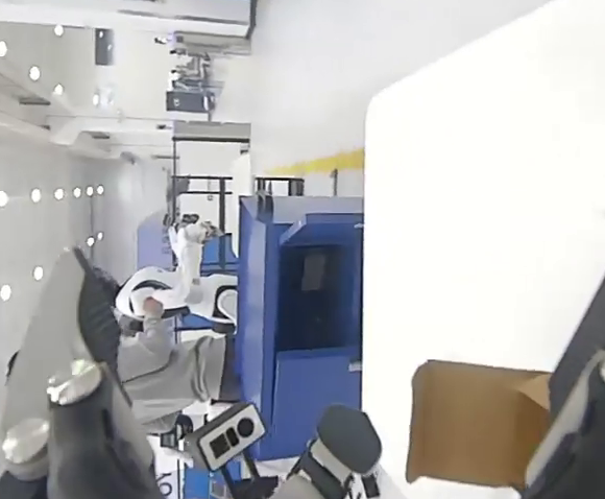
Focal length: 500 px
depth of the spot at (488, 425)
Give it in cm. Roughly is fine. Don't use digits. Thirty-two centimetres.
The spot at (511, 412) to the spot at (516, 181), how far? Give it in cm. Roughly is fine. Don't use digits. Twenty-three centimetres.
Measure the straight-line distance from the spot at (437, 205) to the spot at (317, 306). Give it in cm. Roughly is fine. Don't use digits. Ninety-one centimetres.
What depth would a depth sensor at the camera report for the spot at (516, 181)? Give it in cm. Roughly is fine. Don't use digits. Forty-six centimetres.
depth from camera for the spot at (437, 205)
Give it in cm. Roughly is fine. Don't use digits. Sixty-one centimetres.
